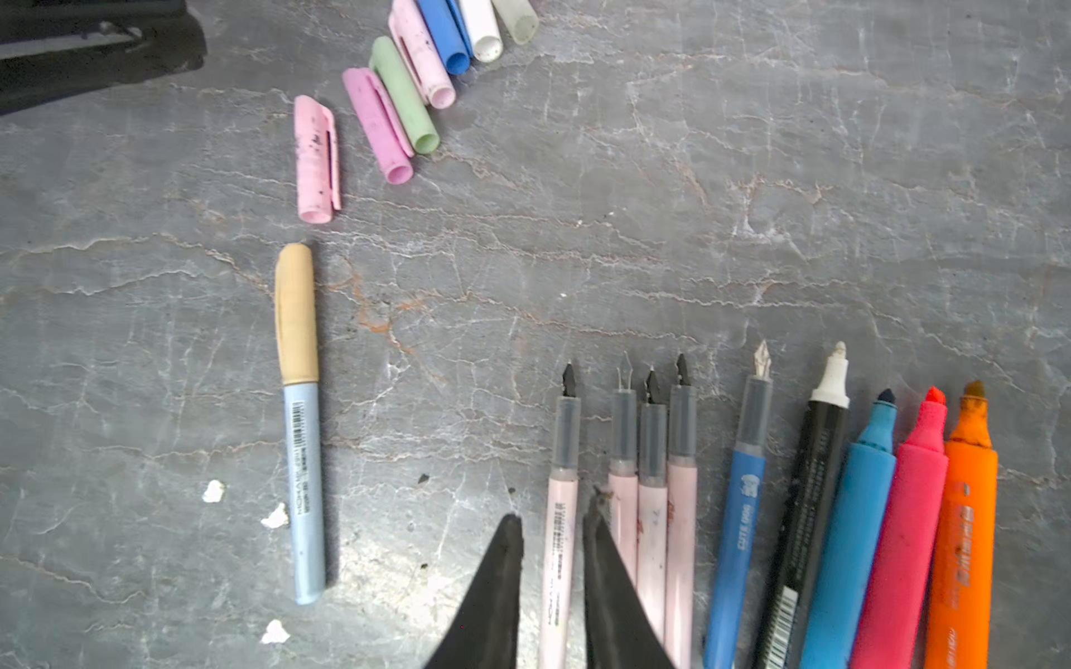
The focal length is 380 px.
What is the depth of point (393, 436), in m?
0.165
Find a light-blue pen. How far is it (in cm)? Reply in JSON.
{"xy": [872, 463], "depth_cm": 14.9}
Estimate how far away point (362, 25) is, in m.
0.208
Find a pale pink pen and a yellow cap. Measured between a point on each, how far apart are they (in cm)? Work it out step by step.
Pale pink pen: at (314, 119), depth: about 18.4 cm
Yellow cap: at (295, 303), depth: about 16.7 cm
Offset in the image plane: about 8.4 cm
Depth offset = 18.4 - 16.7 = 1.7 cm
Straight-line distance = sqrt(offset in the image plane^2 + depth offset^2) = sqrt(8.4^2 + 1.7^2) = 8.6 cm
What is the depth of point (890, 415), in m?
0.156
